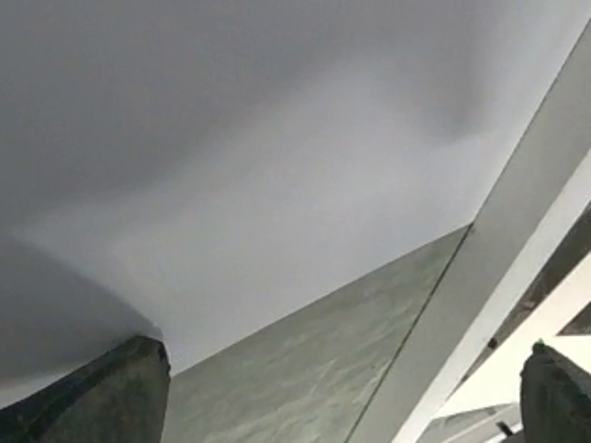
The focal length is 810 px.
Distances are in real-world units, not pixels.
The segment joining point (192, 222) and point (70, 365) has a length of 1.5 in.
The photo places point (51, 342) at a depth of 5.5 in.
Point (402, 171) has a depth from the camera of 6.2 in.
Point (267, 196) is at a depth of 5.5 in.
Point (70, 365) appears at a camera distance of 5.8 in.
A straight line from point (177, 432) to point (402, 171) would be 3.5 in long.
